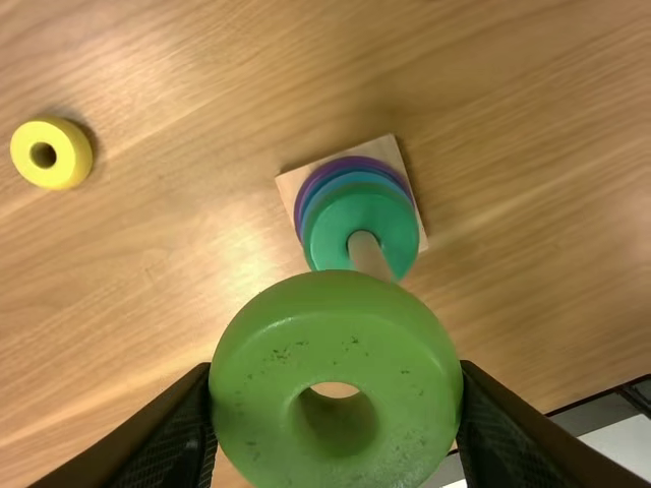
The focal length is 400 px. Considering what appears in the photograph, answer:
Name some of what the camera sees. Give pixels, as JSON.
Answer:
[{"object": "yellow ring", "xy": [72, 155]}, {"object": "peg", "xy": [367, 254]}, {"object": "light green ring", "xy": [274, 356]}]

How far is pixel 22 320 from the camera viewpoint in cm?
31.2

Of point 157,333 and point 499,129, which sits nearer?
point 499,129

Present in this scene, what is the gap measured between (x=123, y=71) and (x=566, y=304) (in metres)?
0.367

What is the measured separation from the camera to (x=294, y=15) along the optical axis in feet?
0.836

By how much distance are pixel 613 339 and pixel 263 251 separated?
291 millimetres

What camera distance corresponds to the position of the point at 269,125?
27.4 cm

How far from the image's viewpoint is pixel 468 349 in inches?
12.68

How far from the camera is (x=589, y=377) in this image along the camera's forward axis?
1.085 feet

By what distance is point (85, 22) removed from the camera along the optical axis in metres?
0.254

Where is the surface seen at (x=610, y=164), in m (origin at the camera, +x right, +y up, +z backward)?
(0.202, 0.056, -0.283)

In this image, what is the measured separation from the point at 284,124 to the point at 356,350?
229 mm

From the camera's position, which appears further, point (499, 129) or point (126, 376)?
point (126, 376)

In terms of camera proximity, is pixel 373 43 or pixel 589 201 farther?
pixel 589 201

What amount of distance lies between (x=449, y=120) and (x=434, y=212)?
0.065 metres

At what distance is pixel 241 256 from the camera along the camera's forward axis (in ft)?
0.982

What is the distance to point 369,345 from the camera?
7.0cm

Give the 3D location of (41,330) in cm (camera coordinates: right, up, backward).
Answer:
(-23.0, -7.1, -31.5)
